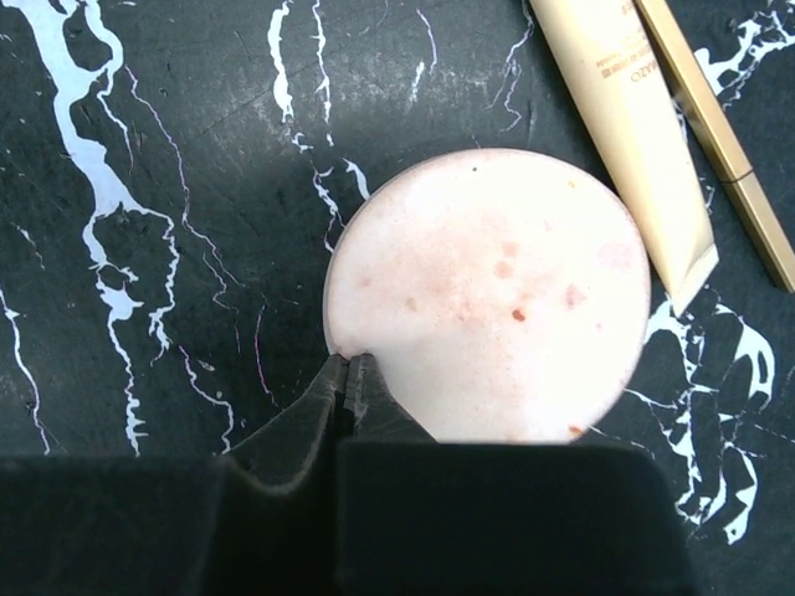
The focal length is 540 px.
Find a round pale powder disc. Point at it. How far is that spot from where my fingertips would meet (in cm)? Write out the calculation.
Where the fingertips would meet: at (348, 367), depth ≈ 14.9 cm
Round pale powder disc: at (490, 292), depth ≈ 13.8 cm
Ahead = object depth - fingertip depth = 13.8 - 14.9 = -1.1 cm
Right of the fingertips ≈ 3.7 cm
Down from the fingertips ≈ -2.0 cm
Total distance = sqrt(ahead^2 + right^2 + down^2) = sqrt((-1.1)^2 + 3.7^2 + (-2.0)^2) = 4.3 cm
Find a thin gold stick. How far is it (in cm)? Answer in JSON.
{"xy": [722, 147], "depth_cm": 14.3}
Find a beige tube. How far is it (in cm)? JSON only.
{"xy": [622, 137], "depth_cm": 13.3}
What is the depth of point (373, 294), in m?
0.139
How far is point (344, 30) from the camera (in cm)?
13.4
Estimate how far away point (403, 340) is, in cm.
14.1
